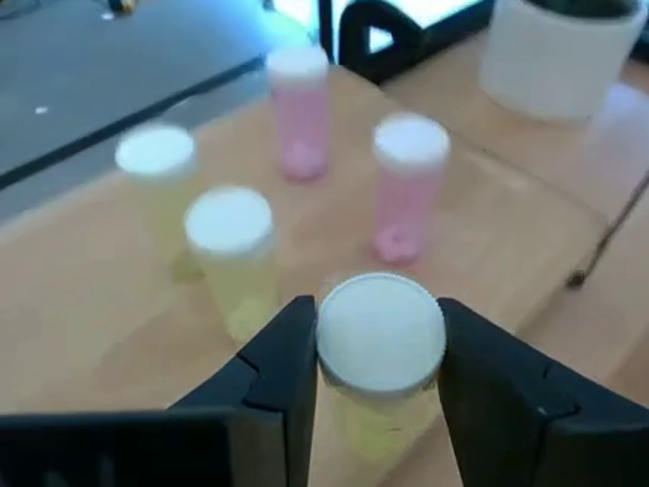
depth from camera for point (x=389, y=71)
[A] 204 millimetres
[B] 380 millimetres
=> B
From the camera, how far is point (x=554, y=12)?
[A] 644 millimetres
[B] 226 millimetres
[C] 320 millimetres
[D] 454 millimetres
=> C
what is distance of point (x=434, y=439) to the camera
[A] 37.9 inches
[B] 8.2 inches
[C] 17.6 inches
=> B
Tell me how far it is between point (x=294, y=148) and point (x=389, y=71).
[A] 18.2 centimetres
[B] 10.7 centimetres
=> A
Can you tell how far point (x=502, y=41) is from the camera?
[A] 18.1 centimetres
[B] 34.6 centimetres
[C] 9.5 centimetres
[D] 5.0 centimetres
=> B
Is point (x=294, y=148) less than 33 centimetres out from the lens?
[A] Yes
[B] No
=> A
